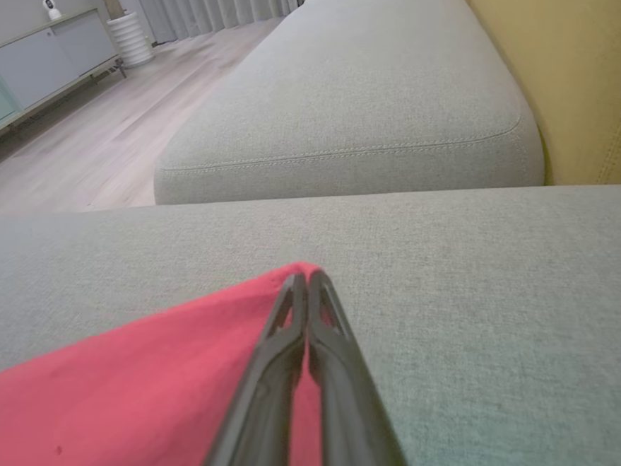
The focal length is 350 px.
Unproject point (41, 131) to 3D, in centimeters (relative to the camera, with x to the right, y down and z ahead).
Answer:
(-171.0, -64.4, 217.8)

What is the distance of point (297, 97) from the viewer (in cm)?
53.4

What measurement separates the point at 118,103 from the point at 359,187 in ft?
7.698

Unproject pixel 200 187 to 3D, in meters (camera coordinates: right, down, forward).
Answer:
(-0.161, -0.067, 0.509)

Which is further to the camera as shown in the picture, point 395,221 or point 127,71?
point 127,71

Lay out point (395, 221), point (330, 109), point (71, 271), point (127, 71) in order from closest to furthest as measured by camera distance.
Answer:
point (395, 221)
point (71, 271)
point (330, 109)
point (127, 71)

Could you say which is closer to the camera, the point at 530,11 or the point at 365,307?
the point at 365,307

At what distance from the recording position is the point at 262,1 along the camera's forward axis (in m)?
3.265

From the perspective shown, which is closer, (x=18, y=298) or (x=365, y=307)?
(x=365, y=307)

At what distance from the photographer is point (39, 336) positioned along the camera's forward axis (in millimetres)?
238

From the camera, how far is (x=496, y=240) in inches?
8.77

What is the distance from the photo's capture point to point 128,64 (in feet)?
9.833

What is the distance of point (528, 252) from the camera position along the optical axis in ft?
0.685

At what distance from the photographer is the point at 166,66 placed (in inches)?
110.18

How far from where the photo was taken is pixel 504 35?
640 mm

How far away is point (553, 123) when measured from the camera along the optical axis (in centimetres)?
42.1

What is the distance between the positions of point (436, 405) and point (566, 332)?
75mm

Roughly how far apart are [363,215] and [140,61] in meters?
3.456

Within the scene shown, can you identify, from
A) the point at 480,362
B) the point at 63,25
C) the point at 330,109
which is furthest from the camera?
the point at 63,25

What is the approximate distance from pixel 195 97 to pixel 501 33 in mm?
1672

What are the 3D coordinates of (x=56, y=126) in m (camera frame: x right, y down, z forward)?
(-1.604, -0.676, 2.178)

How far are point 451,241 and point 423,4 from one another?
0.825m

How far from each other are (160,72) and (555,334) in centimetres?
304.6
